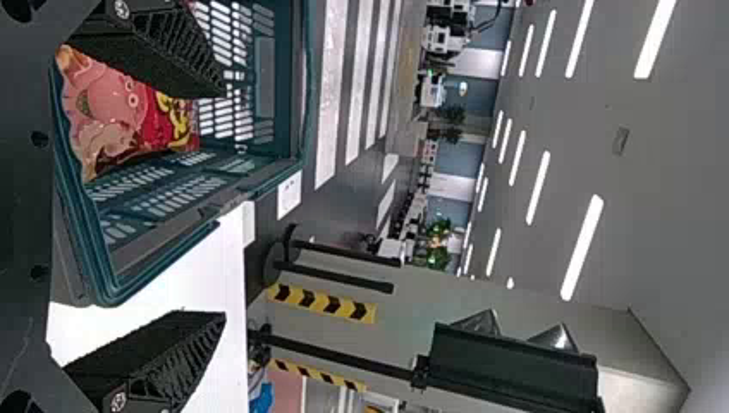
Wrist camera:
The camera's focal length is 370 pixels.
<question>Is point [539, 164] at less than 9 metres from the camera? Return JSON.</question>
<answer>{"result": true}</answer>
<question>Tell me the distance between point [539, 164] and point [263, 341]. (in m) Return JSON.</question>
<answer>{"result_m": 5.96}</answer>
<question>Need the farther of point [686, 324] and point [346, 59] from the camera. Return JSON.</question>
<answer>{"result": "point [346, 59]"}</answer>
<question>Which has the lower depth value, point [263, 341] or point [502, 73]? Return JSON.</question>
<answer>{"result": "point [263, 341]"}</answer>
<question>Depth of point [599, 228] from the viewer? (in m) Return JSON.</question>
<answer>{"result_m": 3.69}</answer>
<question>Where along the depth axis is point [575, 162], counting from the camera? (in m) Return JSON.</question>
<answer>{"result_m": 4.71}</answer>
